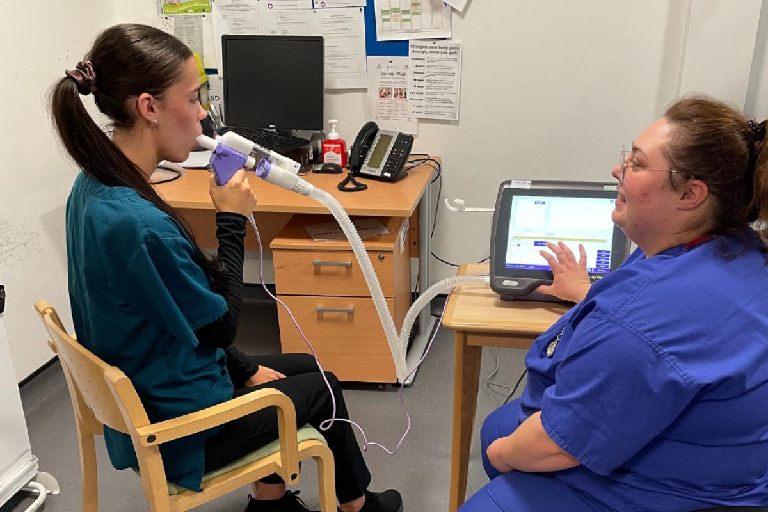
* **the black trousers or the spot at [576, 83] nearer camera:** The black trousers
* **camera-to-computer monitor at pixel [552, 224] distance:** 8.4 feet
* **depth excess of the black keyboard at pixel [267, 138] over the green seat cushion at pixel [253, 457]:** 4.3 feet
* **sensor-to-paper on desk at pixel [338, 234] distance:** 11.0 feet
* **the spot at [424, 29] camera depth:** 12.3 feet
